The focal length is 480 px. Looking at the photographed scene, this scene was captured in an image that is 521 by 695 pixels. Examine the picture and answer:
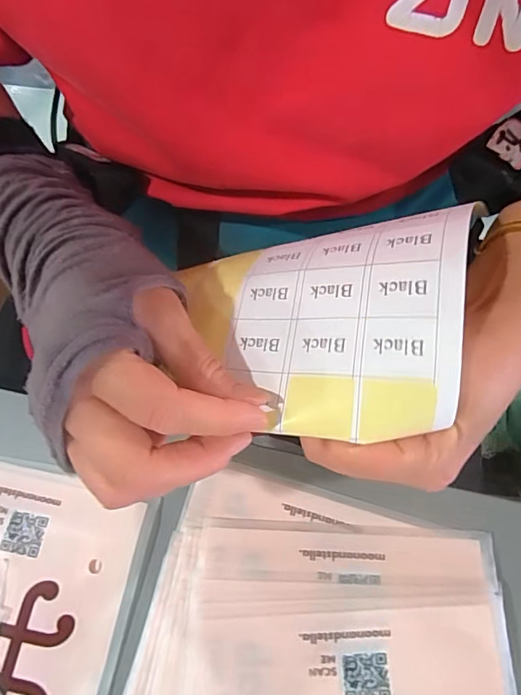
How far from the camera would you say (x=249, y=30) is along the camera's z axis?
0.207 metres

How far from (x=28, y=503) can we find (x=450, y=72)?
313mm

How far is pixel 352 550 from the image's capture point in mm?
268

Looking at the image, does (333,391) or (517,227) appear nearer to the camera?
(333,391)

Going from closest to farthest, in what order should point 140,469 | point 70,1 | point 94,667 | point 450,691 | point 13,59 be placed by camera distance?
point 140,469 < point 70,1 < point 450,691 < point 94,667 < point 13,59

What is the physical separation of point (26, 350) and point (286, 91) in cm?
29.8

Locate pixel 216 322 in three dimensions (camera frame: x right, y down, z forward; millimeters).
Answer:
(-22, -13, 244)

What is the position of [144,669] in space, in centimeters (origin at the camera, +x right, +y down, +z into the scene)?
(-6.2, 17.4, 26.1)

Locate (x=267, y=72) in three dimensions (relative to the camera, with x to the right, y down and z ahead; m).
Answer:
(0.003, -0.127, 0.223)

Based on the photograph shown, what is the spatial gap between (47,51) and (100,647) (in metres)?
0.317

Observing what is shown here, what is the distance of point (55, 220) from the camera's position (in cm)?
23.3

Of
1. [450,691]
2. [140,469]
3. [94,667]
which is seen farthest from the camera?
[94,667]

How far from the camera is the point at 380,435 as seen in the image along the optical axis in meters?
0.204

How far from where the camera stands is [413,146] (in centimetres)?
23.7

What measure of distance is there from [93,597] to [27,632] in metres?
0.038

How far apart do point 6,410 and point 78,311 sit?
0.687 m

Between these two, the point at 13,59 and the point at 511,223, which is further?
the point at 13,59

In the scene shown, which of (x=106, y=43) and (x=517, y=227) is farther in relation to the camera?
(x=517, y=227)

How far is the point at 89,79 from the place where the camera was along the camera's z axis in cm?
24.8

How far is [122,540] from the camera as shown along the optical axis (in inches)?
11.05

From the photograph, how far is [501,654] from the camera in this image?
240 mm

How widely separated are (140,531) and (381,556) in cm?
13.7

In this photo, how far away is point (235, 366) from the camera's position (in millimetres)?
231
